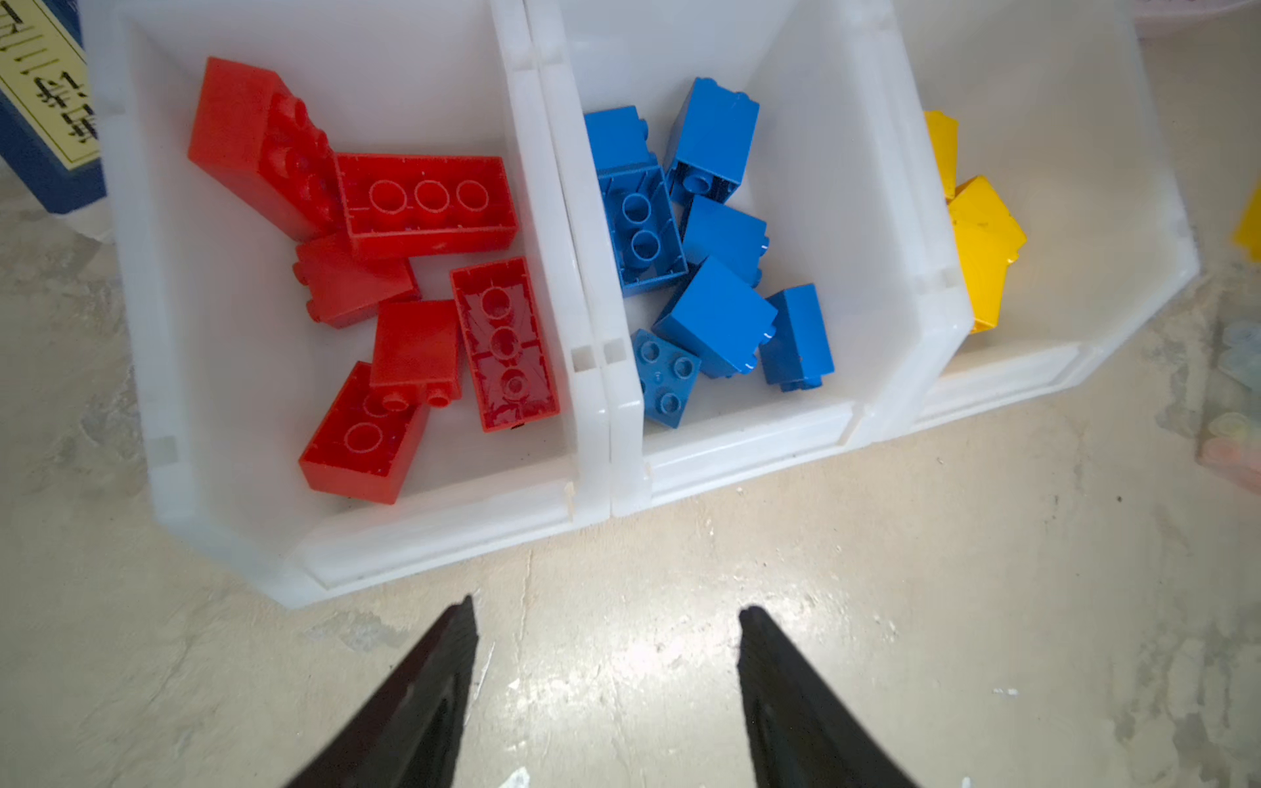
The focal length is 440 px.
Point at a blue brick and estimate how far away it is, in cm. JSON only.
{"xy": [795, 354], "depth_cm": 19.4}
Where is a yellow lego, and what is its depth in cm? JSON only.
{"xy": [943, 127], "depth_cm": 20.8}
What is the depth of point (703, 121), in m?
0.193
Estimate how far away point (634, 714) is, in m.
0.200
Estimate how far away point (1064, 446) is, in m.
0.246
